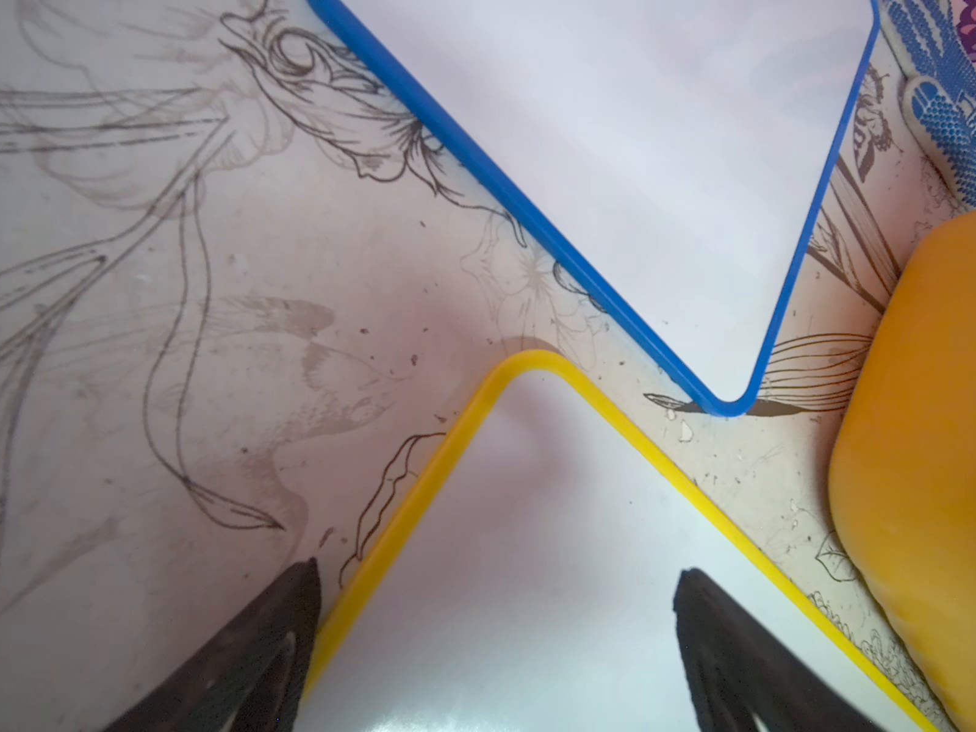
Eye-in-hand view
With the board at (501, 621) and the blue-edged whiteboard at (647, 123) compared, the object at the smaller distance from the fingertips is the board.
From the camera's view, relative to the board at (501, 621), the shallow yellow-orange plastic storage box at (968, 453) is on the right.
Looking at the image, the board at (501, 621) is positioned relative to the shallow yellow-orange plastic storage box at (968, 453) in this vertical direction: down.
